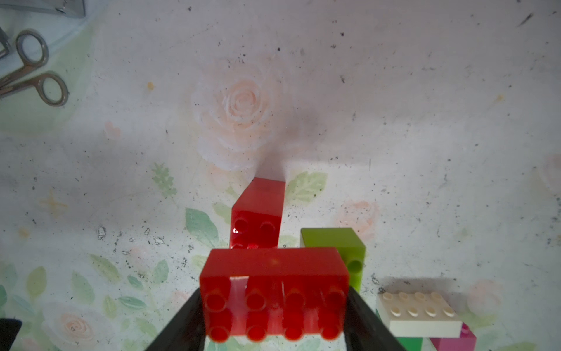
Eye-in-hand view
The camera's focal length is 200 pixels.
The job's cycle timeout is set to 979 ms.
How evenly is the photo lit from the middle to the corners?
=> It is unevenly lit, with the corners looking darker than the middle.
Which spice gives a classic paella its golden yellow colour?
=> Saffron
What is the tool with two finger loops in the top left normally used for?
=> Cutting things
For the wide red eight-stud plastic brick @ column 272, row 273 and the spot at pixel column 468, row 184, which is farther from the camera?
=> The spot at pixel column 468, row 184.
Can you estimate how far the wide red eight-stud plastic brick @ column 272, row 273 is from the lime-green plastic brick @ column 332, row 243?
=> Approximately 4.1 centimetres.
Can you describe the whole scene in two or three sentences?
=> Colourful plastic toy bricks sit on a pale surface printed with flowers and leaves, and a red one is held up close to the camera by dark gripper fingers. Red, green, white and pink bricks are visible. A pair of metal scissors lies partly in view in the top left corner.
Checking: how far is the narrow red brick column @ column 258, row 210 from my camera right now?
=> Approximately 12.9 centimetres.
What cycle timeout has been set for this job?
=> 979 ms
